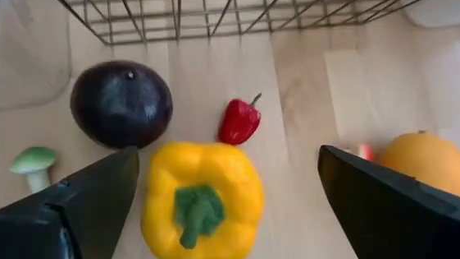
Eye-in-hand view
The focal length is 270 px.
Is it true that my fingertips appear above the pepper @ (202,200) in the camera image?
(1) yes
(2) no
1

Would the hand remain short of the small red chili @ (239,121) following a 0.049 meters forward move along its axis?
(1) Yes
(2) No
1

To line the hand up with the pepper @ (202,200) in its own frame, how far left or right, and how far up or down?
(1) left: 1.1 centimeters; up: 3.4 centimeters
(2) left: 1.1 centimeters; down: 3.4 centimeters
2

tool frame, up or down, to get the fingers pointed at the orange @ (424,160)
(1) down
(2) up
1

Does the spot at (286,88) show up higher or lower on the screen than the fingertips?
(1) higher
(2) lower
1

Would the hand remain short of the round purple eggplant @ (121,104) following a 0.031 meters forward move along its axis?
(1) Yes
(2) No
1

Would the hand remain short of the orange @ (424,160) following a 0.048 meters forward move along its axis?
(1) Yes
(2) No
1

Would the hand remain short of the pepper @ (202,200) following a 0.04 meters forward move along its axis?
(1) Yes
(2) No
2

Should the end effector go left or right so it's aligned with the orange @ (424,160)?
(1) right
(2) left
1

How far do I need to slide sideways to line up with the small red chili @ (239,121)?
right: 1.7 centimeters

